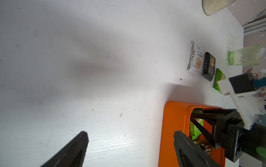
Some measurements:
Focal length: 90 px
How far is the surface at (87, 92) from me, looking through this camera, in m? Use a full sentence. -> The depth of the surface at (87, 92) is 0.148 m.
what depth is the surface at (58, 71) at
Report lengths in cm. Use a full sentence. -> The distance between the lens and the surface at (58, 71) is 13.0 cm.
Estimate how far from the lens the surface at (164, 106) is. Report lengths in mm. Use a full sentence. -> The surface at (164, 106) has a depth from the camera of 226 mm.
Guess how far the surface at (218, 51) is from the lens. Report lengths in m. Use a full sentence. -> The camera is separated from the surface at (218, 51) by 0.365 m.
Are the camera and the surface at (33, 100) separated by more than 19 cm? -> no
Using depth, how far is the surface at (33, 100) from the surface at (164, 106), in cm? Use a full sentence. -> The vector from the surface at (33, 100) to the surface at (164, 106) has a length of 23.3 cm.
